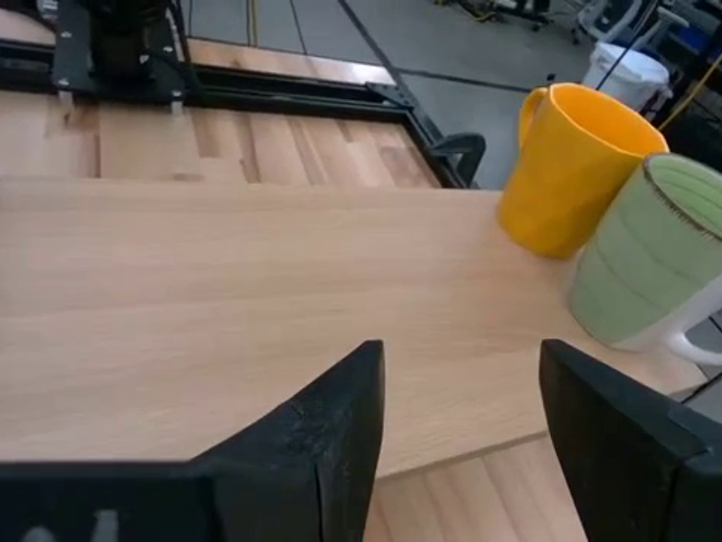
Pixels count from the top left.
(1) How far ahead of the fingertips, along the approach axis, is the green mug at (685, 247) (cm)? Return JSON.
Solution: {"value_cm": 14.1}
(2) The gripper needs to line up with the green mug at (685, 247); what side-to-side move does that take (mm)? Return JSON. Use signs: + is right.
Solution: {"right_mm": 125}
